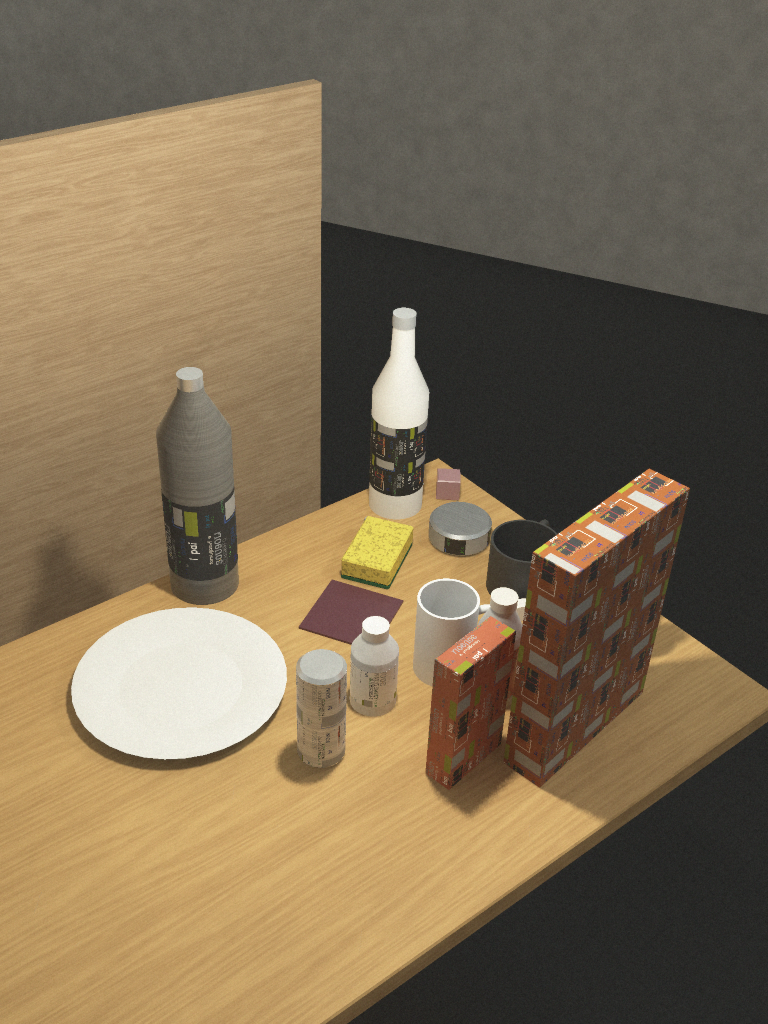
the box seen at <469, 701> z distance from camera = 1.20 meters.
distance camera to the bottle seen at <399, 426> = 1.55 meters.
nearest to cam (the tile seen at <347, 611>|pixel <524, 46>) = The tile seen at <347, 611>.
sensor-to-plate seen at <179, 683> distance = 1.37 meters.
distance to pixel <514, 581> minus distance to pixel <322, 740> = 0.23 meters.
